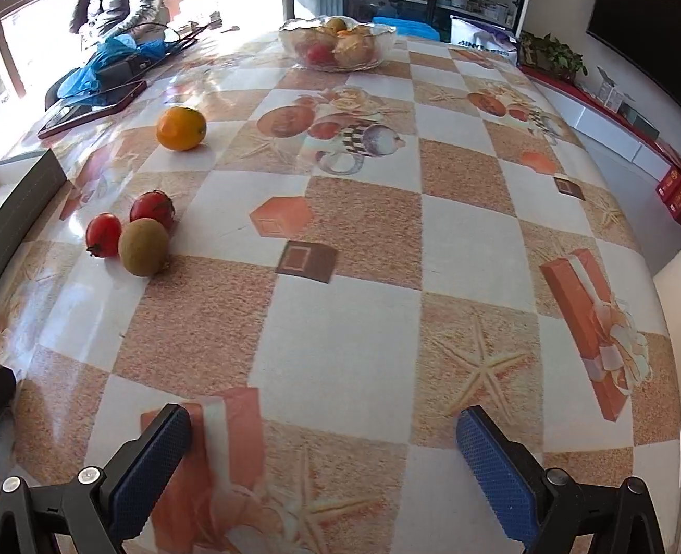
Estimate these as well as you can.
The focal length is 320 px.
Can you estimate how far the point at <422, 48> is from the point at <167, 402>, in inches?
19.8 inches
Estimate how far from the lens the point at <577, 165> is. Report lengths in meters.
0.214 meters
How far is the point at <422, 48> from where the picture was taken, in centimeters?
37.1 centimeters
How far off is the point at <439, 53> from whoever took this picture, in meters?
0.364 meters
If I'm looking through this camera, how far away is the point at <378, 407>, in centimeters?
11.0 centimeters
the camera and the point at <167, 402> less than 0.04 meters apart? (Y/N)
N
